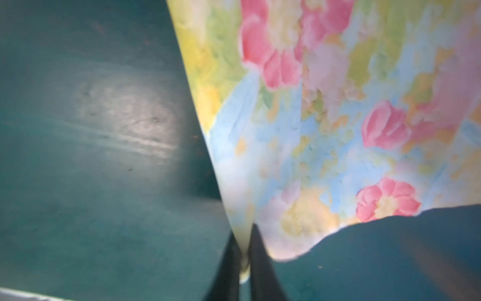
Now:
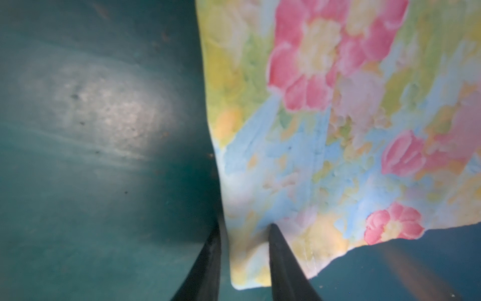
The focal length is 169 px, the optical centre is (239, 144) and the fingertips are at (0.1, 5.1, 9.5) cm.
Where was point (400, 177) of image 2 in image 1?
[386, 151]
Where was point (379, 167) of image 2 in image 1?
[361, 140]
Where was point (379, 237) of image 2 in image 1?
[373, 214]
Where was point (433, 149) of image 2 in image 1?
[417, 119]
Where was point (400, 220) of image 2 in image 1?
[394, 195]
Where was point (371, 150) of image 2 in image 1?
[348, 123]
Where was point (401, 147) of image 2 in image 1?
[381, 119]
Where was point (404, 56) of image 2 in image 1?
[366, 27]
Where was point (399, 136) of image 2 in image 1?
[376, 108]
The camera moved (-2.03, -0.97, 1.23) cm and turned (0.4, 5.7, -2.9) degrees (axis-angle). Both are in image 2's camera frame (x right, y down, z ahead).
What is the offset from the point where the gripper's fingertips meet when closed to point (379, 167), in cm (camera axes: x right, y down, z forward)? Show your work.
Same point in image 1: (361, 140)
Lens distortion: small
Corrected for the turn = (361, 140) rotated by (-0.4, -5.7, 2.9) degrees = (337, 147)
Shift in x = 337 - 379 = -42 px
Pixels from centre = 337 - 239 = 98 px
Depth = (focal length * move right - pixels from centre * move ahead) / shift = (169 * (-2.03) - 98 * 1.23) / (-42) = (-343.07 - 120.54) / (-42) = -463.61 / (-42) = 11.0 cm
Right of the camera = (x - centre x) * depth / focal length = (379 - 239) * 11.0 / 169 = 9.1 cm
Down from the camera = (y - centre y) * depth / focal length = (167 - 144) * 11.0 / 169 = 1.5 cm
From the fingertips = (right, down, depth) - fingertips = (9.1, 1.5, 11.0) - (0.1, 5.1, 9.5) = (9.0, -3.6, 1.5) cm
Is that point where the fingertips would close? no
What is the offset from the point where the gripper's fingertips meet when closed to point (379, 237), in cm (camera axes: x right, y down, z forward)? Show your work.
Same point in image 1: (373, 214)
Lens distortion: small
Corrected for the turn = (373, 214) rotated by (-0.4, -5.7, 2.9) degrees = (344, 216)
Shift in x = 344 - 379 = -35 px
Pixels from centre = 344 - 239 = 105 px
Depth = (focal length * move right - pixels from centre * move ahead) / shift = (169 * (-2.03) - 105 * 1.23) / (-35) = (-343.07 - 129.15) / (-35) = -472.22 / (-35) = 13.5 cm
Right of the camera: about 11.2 cm
Down from the camera: about 7.0 cm
From the fingertips = (right, down, depth) - fingertips = (11.2, 7.0, 13.5) - (0.1, 5.1, 9.5) = (11.1, 1.9, 4.0) cm
Is that point where the fingertips would close? no
